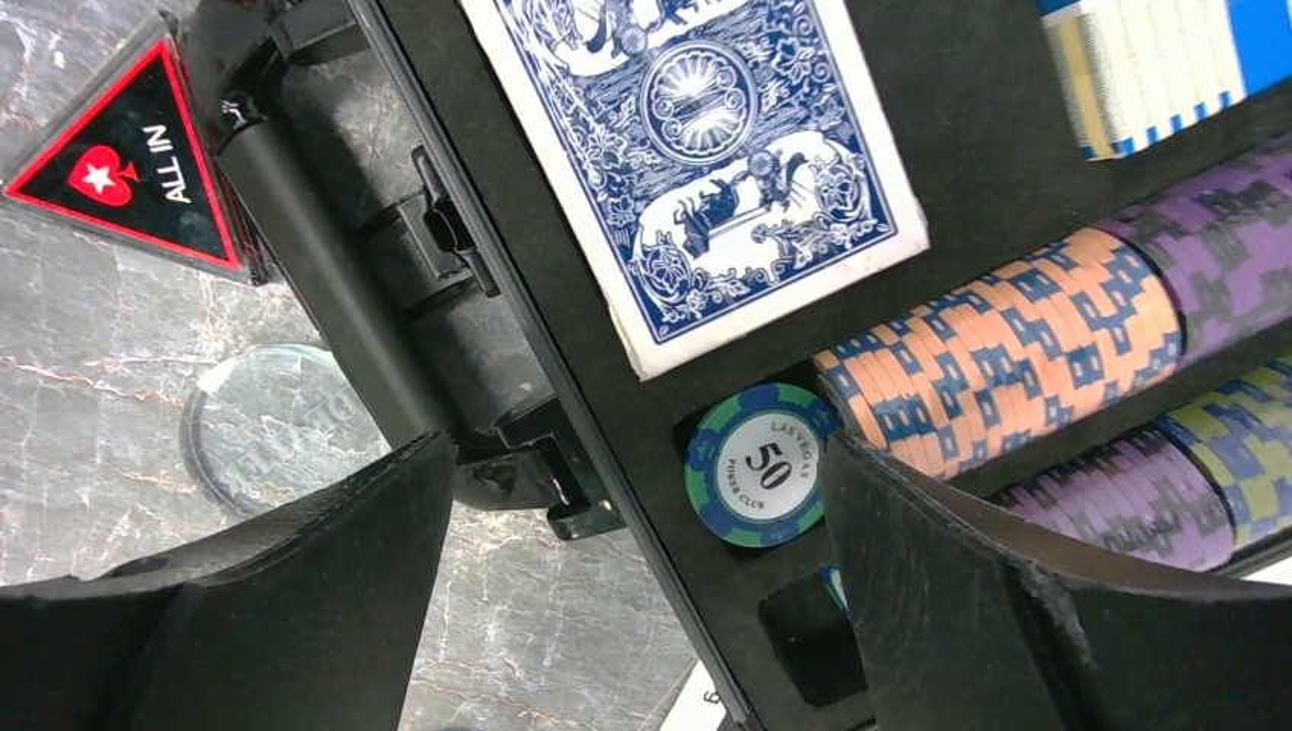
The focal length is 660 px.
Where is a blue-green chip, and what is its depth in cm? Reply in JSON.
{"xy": [761, 437], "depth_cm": 15.2}
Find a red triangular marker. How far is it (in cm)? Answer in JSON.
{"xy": [119, 175], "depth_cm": 17.0}
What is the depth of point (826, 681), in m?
0.178
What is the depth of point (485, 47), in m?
0.123
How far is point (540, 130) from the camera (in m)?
0.126
